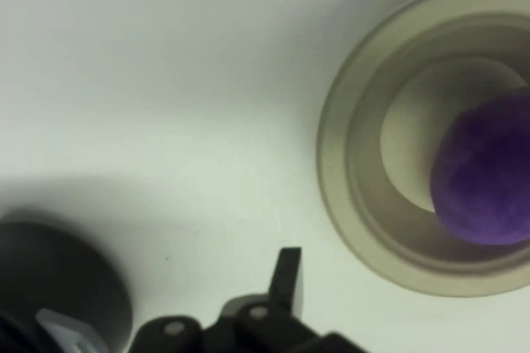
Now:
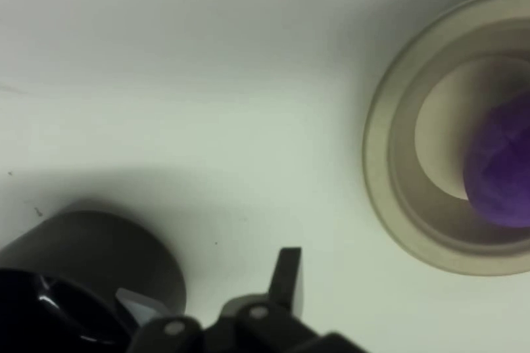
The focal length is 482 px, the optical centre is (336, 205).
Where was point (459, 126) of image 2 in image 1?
[429, 133]
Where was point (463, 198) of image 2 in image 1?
[432, 212]
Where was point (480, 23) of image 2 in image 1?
[444, 18]
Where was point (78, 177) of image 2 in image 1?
[12, 185]
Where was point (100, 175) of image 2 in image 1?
[37, 183]
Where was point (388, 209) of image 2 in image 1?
[348, 223]
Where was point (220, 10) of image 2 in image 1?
[163, 3]
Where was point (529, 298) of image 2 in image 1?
[508, 321]
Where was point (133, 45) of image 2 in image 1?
[68, 41]
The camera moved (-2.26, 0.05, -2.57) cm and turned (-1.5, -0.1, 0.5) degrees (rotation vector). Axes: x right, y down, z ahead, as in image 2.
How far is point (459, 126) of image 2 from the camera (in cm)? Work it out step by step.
In image 1: (429, 133)
Lens distortion: small
With the camera's turn undone = (429, 133) rotated by (1.5, 0.1, -0.5) degrees = (430, 119)
Shift in x = 430 - 459 = -29 px
Pixels from centre = 430 - 336 = 94 px
Depth = (focal length * move right - pixels from centre * move ahead) / shift = (482 * (-2.26) - 94 * (-2.57)) / (-29) = (-1089.32 - (-241.58)) / (-29) = -847.74 / (-29) = 29.2 cm
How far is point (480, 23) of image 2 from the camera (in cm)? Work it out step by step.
In image 1: (444, 18)
Lens distortion: small
With the camera's turn undone = (444, 18) rotated by (1.5, 0.1, -0.5) degrees = (444, 2)
Shift in x = 444 - 480 = -36 px
Pixels from centre = 444 - 336 = 108 px
Depth = (focal length * move right - pixels from centre * move ahead) / shift = (482 * (-2.26) - 108 * (-2.57)) / (-36) = (-1089.32 - (-277.56)) / (-36) = -811.76 / (-36) = 22.5 cm
